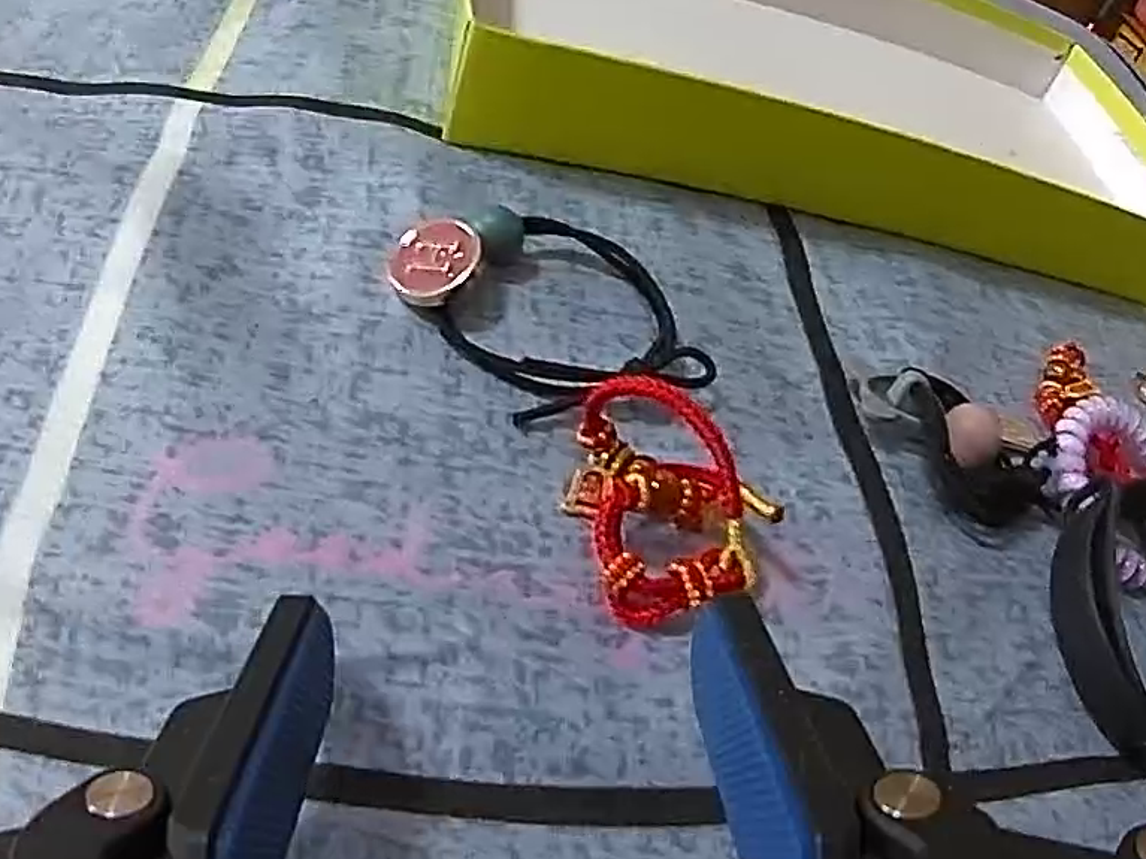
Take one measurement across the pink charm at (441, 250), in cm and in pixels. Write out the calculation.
True size: about 2.1 cm
Opposite edges: (398, 294), (467, 224)
Size in pixels = sqrt((467 - 398)^2 + (294 - 224)^2) = 98 px
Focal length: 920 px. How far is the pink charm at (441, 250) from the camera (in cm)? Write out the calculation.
Depth = focal length * true size / size in pixels = 920 * 2.1 / 98 = 19.7 cm
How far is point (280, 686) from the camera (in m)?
0.095
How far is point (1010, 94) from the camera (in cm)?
34.6
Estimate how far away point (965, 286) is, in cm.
23.7
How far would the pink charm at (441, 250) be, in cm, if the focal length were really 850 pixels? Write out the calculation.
Depth = focal length * true size / size in pixels = 850 * 2.1 / 98 = 18.2 cm
